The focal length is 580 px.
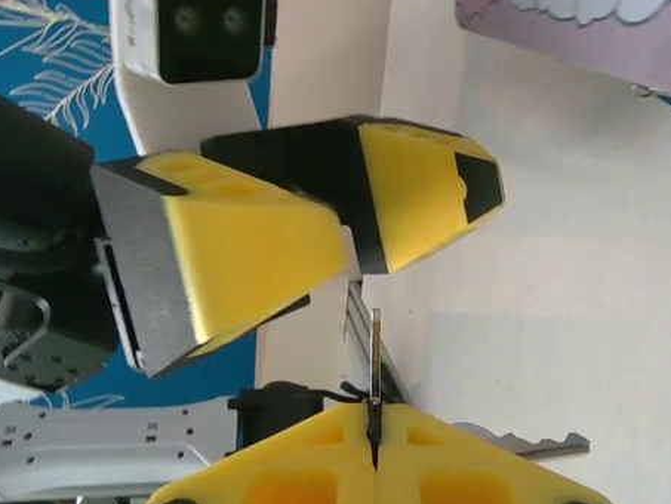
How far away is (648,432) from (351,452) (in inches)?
7.18

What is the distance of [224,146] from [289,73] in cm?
55.8

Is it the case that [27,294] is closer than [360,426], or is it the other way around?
[360,426]

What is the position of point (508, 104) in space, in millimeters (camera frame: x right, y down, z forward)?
(103, -88, 337)

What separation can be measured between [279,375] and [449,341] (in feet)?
1.549

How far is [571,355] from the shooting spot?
0.264 m

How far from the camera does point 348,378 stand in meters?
0.802

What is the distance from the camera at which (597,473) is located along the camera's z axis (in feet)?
0.793

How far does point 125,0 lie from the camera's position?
187 mm

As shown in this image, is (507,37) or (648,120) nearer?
(507,37)

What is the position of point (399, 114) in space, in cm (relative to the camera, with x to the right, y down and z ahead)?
(6.6, -14.2, 59.6)

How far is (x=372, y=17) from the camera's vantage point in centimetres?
71.1

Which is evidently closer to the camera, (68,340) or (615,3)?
(615,3)

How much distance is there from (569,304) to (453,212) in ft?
0.356

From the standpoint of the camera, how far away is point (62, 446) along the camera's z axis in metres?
0.463

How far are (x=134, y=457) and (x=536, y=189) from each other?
36.6 cm

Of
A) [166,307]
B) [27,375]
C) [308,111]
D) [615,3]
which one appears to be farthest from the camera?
[308,111]

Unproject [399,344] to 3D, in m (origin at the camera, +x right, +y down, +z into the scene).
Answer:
(0.063, 0.090, 0.571)

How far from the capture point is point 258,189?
14.3cm

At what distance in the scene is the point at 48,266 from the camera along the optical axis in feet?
0.833

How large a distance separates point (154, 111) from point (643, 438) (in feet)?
0.698

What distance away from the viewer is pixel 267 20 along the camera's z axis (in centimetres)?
20.6

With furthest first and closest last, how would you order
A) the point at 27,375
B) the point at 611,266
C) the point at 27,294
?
the point at 27,375 > the point at 27,294 > the point at 611,266
